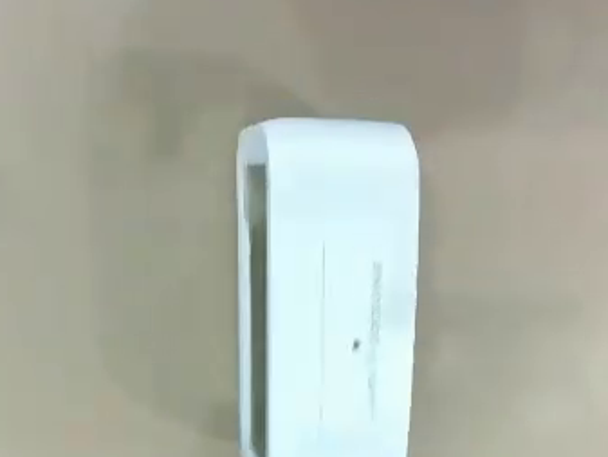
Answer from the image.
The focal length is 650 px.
1. I'd like to know how much farther the surface at [224, 35] is than the loose clock near [329, 315] from where the camera is.
6.0 centimeters
2. How much distance separates the camera from the surface at [423, 27]?
25.7 centimeters
3. So how far away from us is the surface at [251, 93] in this picture?
24.7 centimeters
4. Let me know the depth of the surface at [527, 177].
27.1 centimeters
5. What's the depth of the surface at [118, 371] in this frame?
24.6 centimeters
